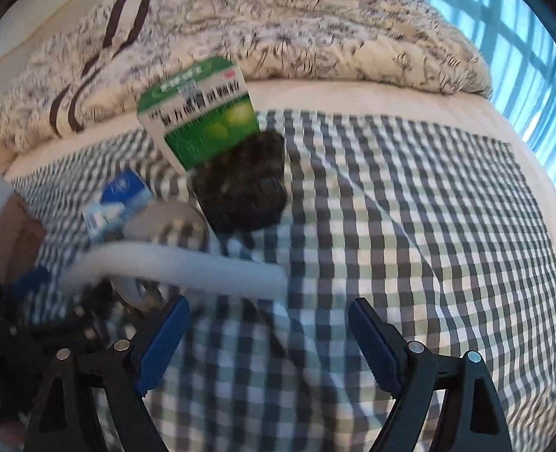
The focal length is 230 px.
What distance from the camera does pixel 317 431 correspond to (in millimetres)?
90

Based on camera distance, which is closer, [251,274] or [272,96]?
[251,274]

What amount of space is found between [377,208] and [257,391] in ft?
0.475

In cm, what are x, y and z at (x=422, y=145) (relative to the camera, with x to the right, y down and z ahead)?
(16.0, -9.0, 20.6)

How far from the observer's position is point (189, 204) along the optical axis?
0.489 ft

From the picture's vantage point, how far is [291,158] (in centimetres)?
19.2

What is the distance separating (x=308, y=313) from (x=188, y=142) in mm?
165

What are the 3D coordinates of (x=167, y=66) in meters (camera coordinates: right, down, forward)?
(-0.177, -0.263, 0.277)

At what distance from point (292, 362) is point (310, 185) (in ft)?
0.414

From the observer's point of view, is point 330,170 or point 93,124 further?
point 93,124

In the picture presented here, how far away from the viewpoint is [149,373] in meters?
0.059

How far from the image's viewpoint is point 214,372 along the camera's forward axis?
0.369 feet

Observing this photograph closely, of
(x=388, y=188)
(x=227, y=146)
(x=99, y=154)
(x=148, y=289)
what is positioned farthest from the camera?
(x=99, y=154)

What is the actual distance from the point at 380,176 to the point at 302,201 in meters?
0.077

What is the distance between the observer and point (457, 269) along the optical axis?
0.447 ft

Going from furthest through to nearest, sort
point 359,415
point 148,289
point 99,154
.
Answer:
point 99,154 → point 148,289 → point 359,415

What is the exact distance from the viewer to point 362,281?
13.8 centimetres

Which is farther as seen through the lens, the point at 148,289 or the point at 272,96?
the point at 272,96

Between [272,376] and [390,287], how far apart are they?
9.2cm

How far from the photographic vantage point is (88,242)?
0.167 meters

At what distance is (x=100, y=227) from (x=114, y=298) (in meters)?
0.065

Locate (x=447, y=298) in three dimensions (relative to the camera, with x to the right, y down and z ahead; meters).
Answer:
(0.123, 0.050, 0.127)

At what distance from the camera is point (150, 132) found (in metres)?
0.155
